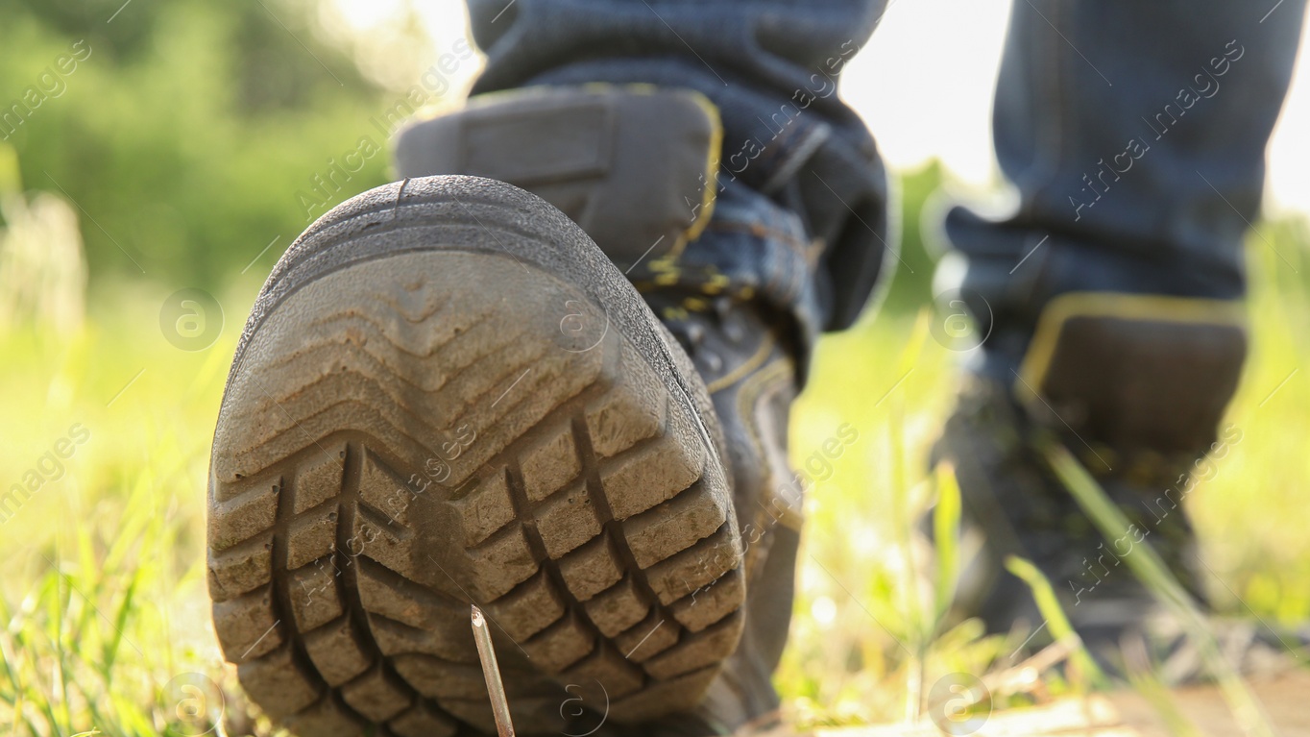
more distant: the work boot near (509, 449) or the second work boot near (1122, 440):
the second work boot
